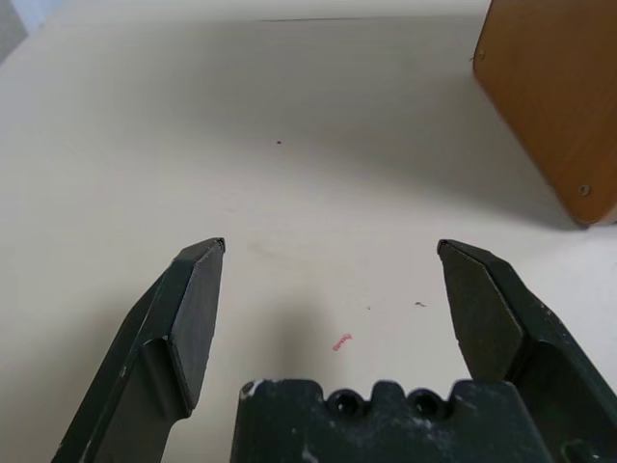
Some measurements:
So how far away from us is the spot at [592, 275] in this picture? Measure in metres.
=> The depth is 0.161 m.
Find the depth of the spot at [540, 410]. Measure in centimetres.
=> 6.8 cm or so.
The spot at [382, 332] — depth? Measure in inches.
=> Maybe 5.7 in.
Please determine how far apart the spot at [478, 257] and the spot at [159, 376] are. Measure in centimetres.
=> About 7.3 cm.
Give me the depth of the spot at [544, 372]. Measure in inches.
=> 2.7 in or so.
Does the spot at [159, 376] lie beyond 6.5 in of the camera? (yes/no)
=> no
